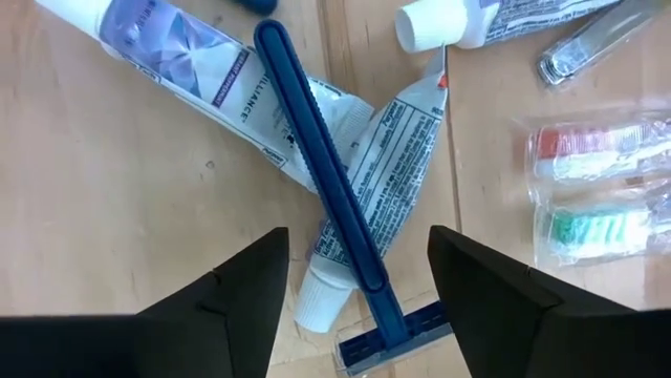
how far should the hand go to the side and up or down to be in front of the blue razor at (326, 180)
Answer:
Adjust 12 millimetres left and 25 millimetres up.
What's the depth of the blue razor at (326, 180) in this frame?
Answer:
Approximately 94 millimetres.
